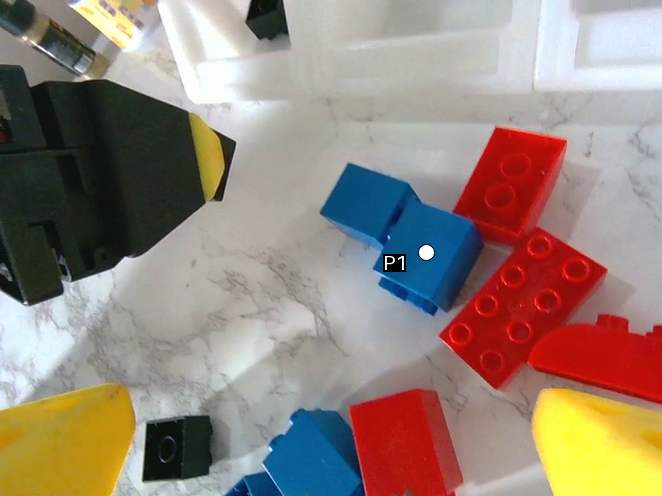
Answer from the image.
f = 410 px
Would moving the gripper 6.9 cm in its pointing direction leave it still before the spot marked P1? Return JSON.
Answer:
{"answer": true}
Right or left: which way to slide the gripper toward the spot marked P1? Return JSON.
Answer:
{"answer": "right"}
